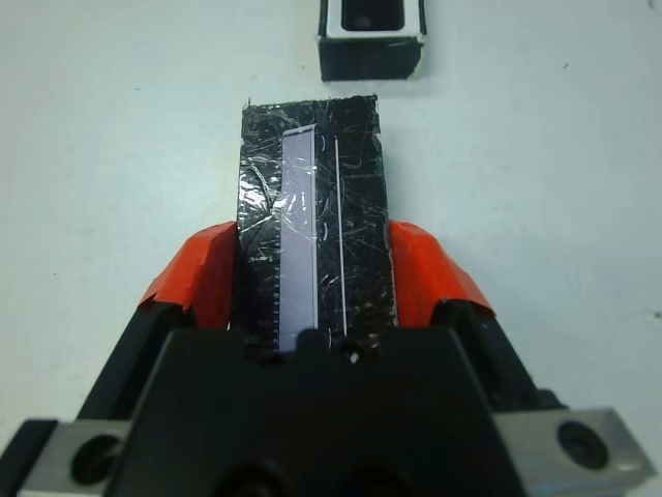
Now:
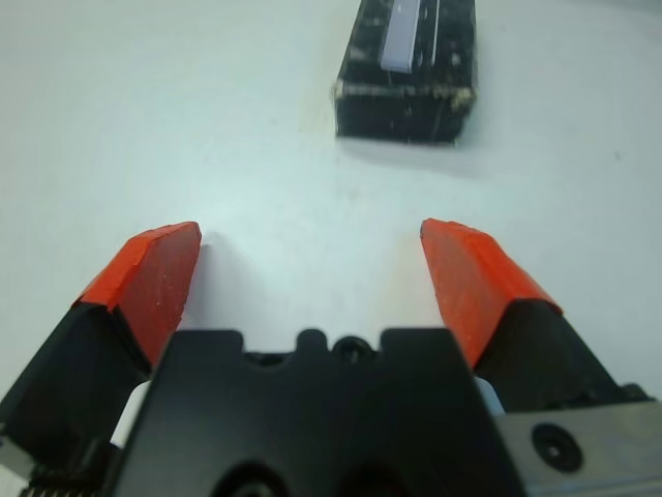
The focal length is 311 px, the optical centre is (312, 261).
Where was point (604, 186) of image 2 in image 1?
[544, 103]
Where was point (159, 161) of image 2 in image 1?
[159, 147]
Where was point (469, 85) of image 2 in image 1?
[420, 30]
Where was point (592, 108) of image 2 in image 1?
[535, 26]
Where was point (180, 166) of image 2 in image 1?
[178, 149]
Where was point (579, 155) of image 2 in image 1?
[523, 77]
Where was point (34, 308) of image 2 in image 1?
[97, 287]
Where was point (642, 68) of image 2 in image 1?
out of view
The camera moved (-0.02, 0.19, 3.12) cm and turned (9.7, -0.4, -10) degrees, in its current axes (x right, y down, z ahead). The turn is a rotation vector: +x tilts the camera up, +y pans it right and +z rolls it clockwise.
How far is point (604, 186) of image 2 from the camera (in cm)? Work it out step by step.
Match in image 1: (544, 103)
Lens distortion: small
With the camera's turn undone = (544, 103) rotated by (-9.7, 0.4, 10) degrees = (552, 203)
Disparity in x = 552 − 604 = -52 px
Pixels from centre = 552 − 312 = 240 px
Depth = (focal length × move right − pixels from centre × move ahead) / disparity = (311 × (-0.02) − 240 × 3.12) / (-52) = (-6.22 − 748.8) / (-52) = -755.02 / (-52) = 14.5 cm
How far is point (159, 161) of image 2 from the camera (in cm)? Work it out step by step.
Match in image 1: (159, 147)
Lens distortion: small
With the camera's turn undone = (159, 147) rotated by (-9.7, 0.4, 10) degrees = (186, 181)
Disparity in x = 186 − 159 = 27 px
Pixels from centre = 186 − 312 = -126 px
Depth = (focal length × move right − pixels from centre × move ahead) / disparity = (311 × (-0.02) − (-126) × 3.12) / 27 = (-6.22 − (-393.12)) / 27 = 386.9 / 27 = 14.3 cm
